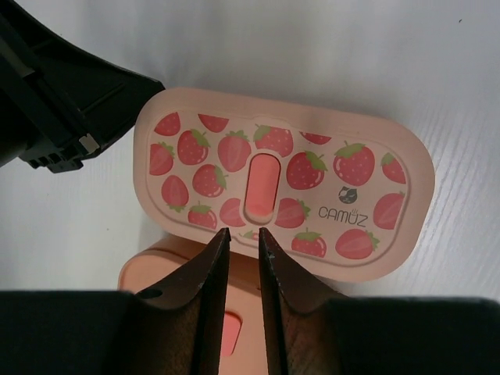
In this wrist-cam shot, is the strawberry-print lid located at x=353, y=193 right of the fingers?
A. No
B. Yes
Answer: B
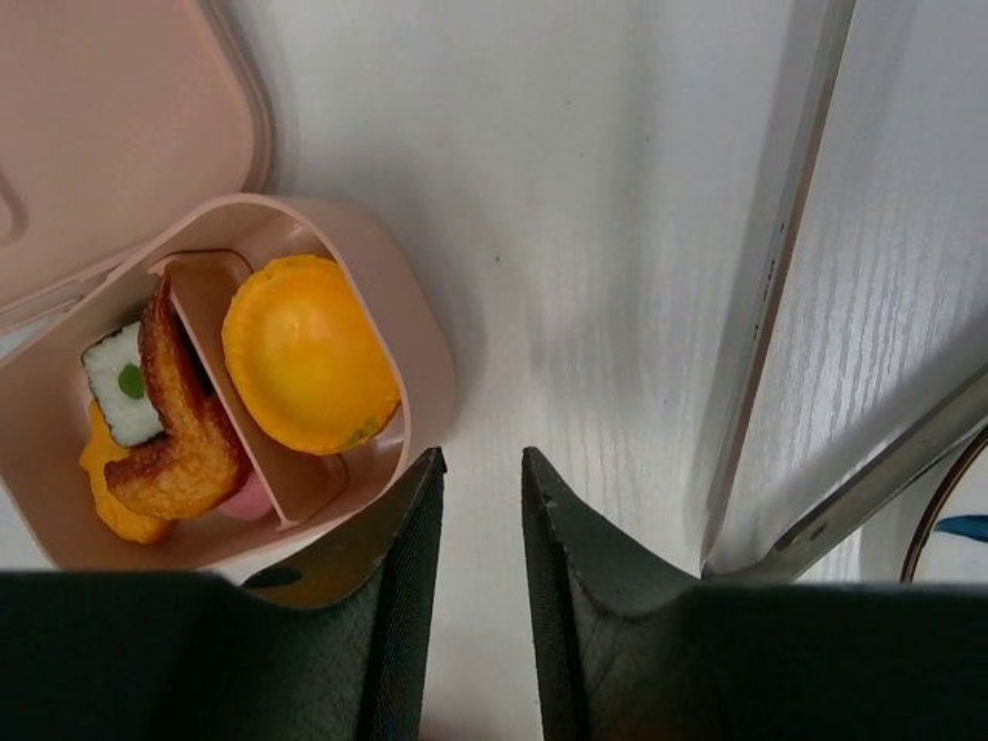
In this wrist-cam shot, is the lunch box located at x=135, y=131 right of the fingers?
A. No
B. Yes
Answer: A
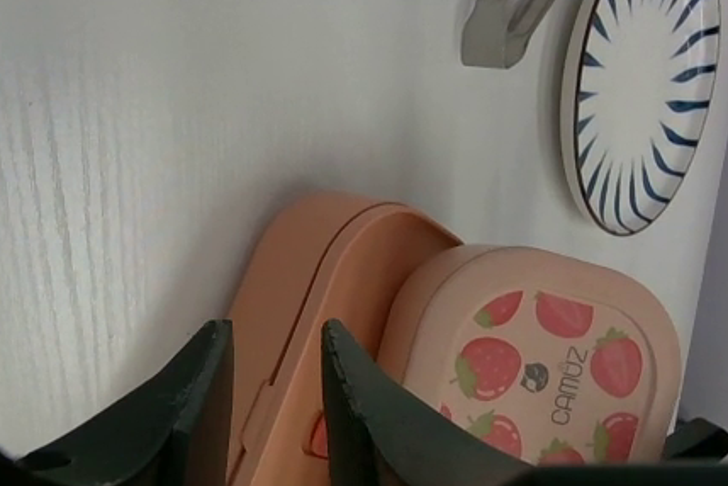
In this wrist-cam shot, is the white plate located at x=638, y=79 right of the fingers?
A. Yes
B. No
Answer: A
